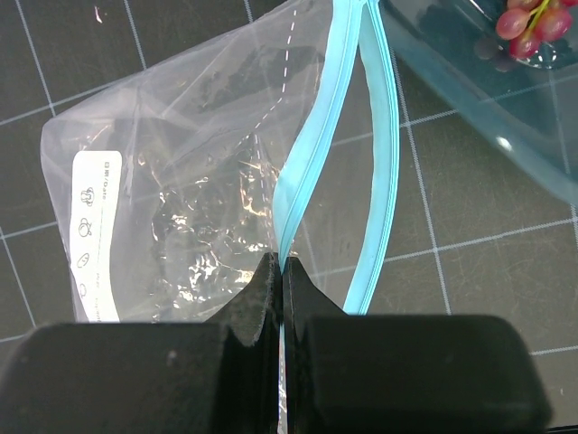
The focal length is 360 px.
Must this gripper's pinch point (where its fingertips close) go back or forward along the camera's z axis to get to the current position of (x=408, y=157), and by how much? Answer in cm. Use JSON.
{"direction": "forward", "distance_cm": 14.4}

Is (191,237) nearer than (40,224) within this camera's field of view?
Yes

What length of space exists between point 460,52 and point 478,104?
0.04 metres

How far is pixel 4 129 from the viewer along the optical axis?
0.35 meters

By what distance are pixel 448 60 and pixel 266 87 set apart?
148mm

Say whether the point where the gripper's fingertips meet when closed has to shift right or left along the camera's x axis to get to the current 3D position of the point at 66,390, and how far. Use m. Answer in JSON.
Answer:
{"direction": "left", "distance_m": 0.016}

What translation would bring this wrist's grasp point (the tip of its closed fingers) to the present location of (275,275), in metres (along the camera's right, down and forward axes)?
(-0.001, 0.000, -0.032)

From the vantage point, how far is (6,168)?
0.35m

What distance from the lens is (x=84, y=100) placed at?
1.086 ft

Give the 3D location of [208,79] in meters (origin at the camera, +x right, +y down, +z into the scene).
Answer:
(-0.072, -0.124, 0.313)

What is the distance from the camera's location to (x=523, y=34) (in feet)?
0.80

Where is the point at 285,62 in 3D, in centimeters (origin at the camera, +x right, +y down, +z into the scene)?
(-0.3, -13.2, 30.0)

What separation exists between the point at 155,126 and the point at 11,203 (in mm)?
180

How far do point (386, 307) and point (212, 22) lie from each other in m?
0.29

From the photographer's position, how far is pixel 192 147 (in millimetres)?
324

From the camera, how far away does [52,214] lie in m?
0.35

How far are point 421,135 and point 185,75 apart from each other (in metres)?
0.21

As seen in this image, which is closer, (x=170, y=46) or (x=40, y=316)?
(x=170, y=46)

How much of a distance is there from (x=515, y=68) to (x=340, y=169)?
0.15m

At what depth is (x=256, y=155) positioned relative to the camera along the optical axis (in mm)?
313

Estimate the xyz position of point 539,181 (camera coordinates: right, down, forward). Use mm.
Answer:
(199, -30, 280)

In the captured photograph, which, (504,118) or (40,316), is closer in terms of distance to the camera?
(504,118)

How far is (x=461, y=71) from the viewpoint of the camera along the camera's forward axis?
0.909ft

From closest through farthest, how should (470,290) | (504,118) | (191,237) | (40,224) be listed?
(504,118) → (470,290) → (191,237) → (40,224)

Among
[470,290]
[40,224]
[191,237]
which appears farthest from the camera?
[40,224]

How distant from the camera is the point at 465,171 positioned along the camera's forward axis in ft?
0.94

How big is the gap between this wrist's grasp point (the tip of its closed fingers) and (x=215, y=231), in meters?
0.19
